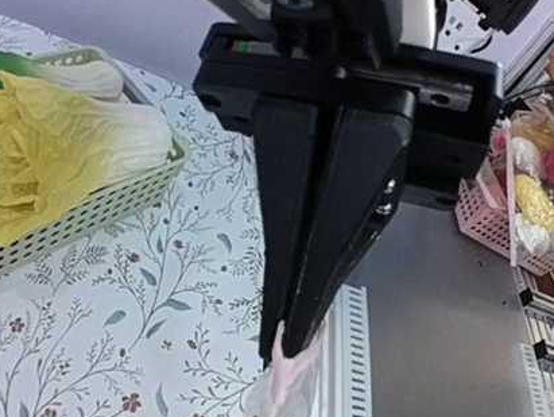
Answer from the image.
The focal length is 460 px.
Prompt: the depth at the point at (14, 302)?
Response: 36.5 centimetres

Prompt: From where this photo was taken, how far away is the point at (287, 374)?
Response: 12.8 centimetres

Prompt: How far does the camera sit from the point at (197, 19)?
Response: 66.4 centimetres

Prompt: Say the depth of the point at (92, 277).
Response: 42.2 centimetres

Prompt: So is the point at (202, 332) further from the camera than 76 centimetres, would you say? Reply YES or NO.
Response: NO

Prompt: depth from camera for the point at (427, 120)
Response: 14.5 centimetres

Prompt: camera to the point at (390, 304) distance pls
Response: 59.3 centimetres

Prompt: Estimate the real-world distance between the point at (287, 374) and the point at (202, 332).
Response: 33.4 centimetres

